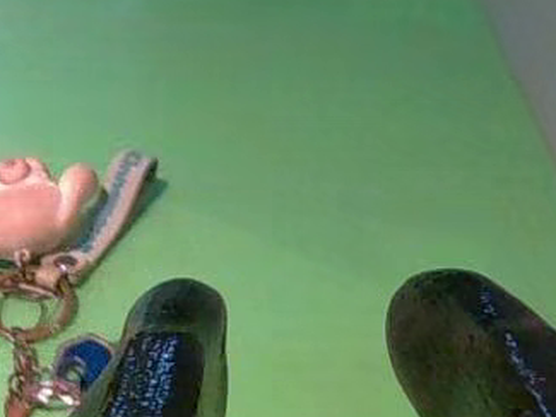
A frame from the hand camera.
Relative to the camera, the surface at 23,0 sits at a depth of 0.370 m.
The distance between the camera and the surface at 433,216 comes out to 0.267 m.
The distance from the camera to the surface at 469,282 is 0.090 m.
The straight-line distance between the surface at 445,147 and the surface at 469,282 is 0.220 m.
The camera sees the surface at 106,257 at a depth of 0.235 m.
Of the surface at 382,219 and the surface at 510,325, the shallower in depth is the surface at 510,325.
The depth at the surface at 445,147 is 0.302 m.
